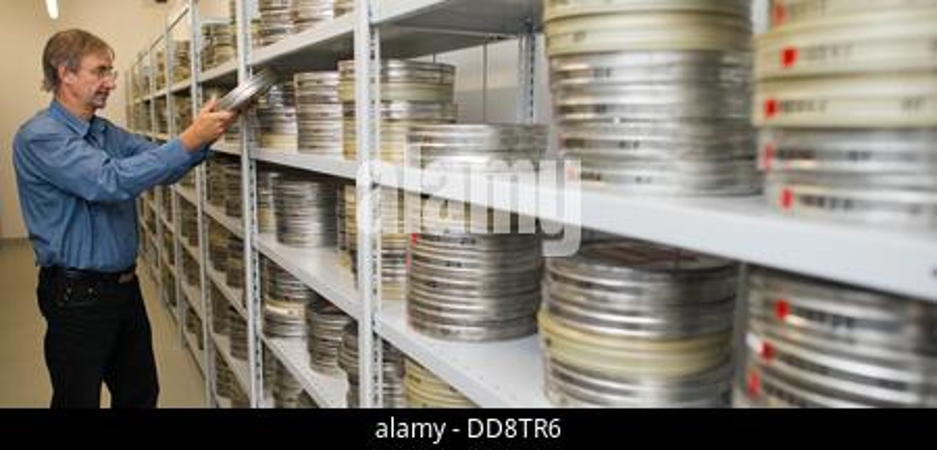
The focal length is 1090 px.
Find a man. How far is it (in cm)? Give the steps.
Pixel: (92, 221)
Edges: (88, 34), (96, 405)
Size in the image = √((96 - 88)² + (405 - 34)²) = 371 px
True size ≈ 116.5 cm
Depth = focal length × true size / size in the image = 1090 × 116.5 / 371 = 342.3 cm
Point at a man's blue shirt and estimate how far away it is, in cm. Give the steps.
Pixel: (88, 186)
Edges: (26, 223), (207, 146)
Size in the image = √((207 - 26)² + (223 - 146)²) = 197 px
True size ≈ 60.9 cm
Depth = focal length × true size / size in the image = 1090 × 60.9 / 197 = 337.0 cm
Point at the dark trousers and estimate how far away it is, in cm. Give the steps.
Pixel: (96, 342)
Edges: (59, 273), (128, 407)
Size in the image = √((128 - 59)² + (407 - 273)²) = 151 px
True size ≈ 47.7 cm
Depth = focal length × true size / size in the image = 1090 × 47.7 / 151 = 344.3 cm
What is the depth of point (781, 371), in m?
1.743
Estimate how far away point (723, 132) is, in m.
1.887
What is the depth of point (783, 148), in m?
1.731
